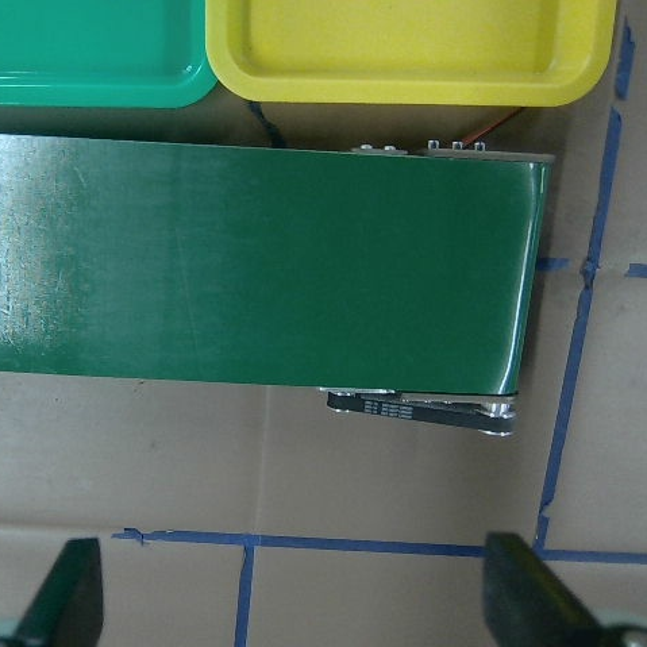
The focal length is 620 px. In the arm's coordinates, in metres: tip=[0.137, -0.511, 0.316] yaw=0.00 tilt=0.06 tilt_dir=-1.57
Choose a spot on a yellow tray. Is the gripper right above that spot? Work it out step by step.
Yellow tray: pixel (409, 52)
Where the gripper would land: (263, 354)
Error right in the picture ≈ 0.104 m
Error up in the picture ≈ 0.198 m
Picture right, in the arm's axes = (cos(yaw), sin(yaw)) = (cos(0.00), sin(0.00)) = (1.000, 0.000)
Picture up, in the arm's axes = (-sin(yaw), cos(yaw)) = (0.000, 1.000)
Move = error right · picture right + error up · picture up = 0.104 · (1.000, 0.000) + 0.198 · (0.000, 1.000) = (0.104, 0.198) m
Goal = tip + move = (0.137, -0.511) + (0.104, 0.198) = (0.241, -0.313) m
Length of the move = √(0.104² + 0.198²) = 0.224 m
Lined up (within 0.02 m)? 0.224 ≥ 0.02, so no
